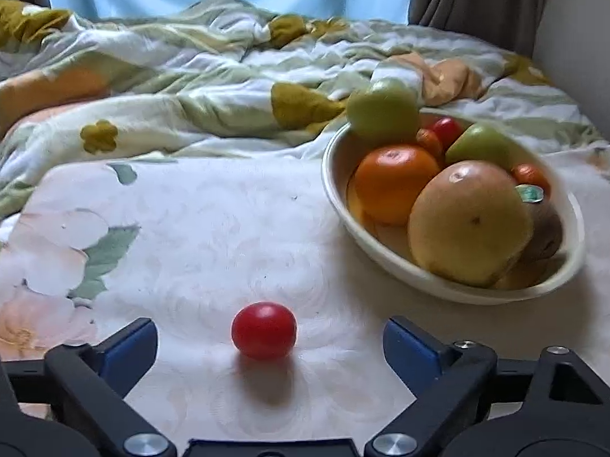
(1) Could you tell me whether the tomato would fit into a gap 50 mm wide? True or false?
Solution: True
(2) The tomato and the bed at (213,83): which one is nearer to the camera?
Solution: The tomato
